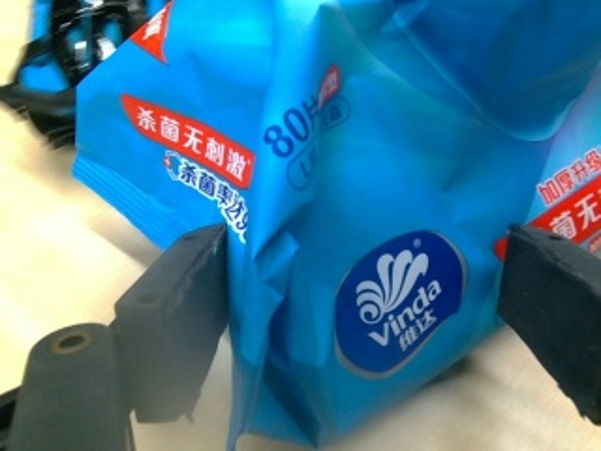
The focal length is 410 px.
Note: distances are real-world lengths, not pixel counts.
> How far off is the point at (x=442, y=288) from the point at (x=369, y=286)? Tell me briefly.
17 mm
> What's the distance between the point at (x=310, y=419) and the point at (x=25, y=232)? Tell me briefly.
About 133 mm.
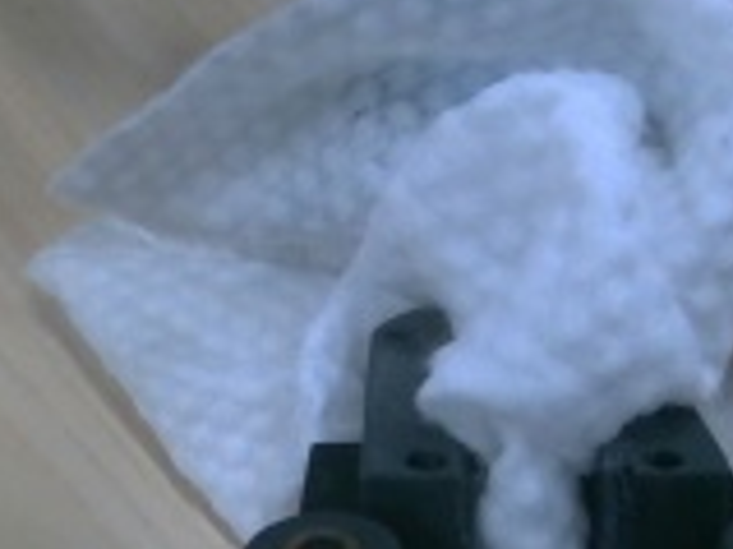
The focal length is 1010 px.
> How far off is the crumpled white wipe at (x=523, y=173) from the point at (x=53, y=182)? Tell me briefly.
88 mm
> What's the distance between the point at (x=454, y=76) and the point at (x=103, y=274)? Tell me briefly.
About 52 mm.
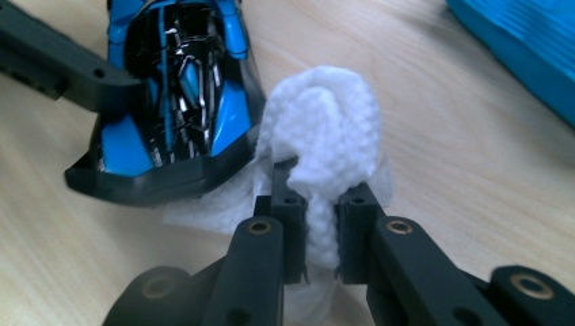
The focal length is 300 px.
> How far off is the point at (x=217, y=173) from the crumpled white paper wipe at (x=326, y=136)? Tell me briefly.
38 mm
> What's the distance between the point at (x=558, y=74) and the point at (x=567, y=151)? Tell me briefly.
About 32 mm.
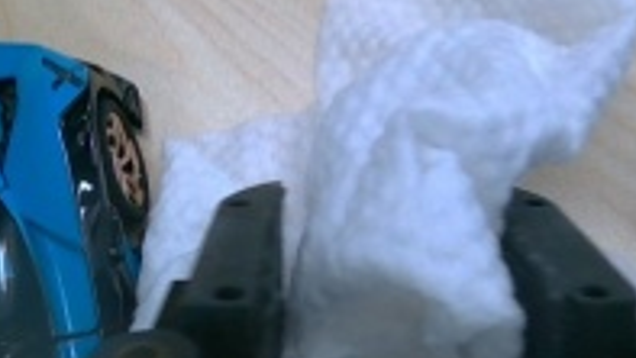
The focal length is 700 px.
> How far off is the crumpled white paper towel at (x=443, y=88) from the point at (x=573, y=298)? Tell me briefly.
34 mm
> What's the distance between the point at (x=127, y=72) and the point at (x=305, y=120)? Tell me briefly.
About 48 mm.
